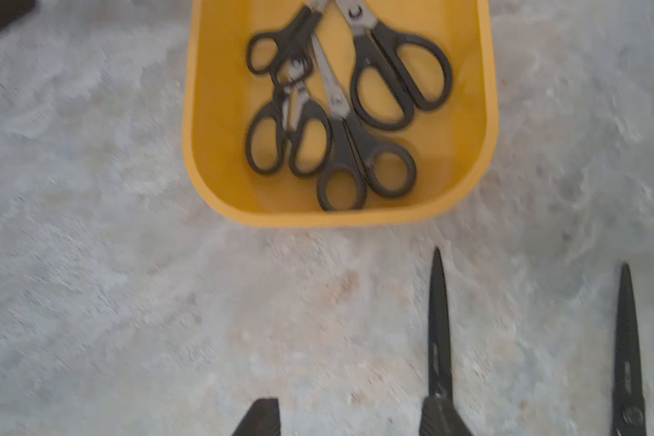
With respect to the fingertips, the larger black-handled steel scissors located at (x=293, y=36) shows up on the left side of the frame.
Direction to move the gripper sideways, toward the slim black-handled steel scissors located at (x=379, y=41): right.
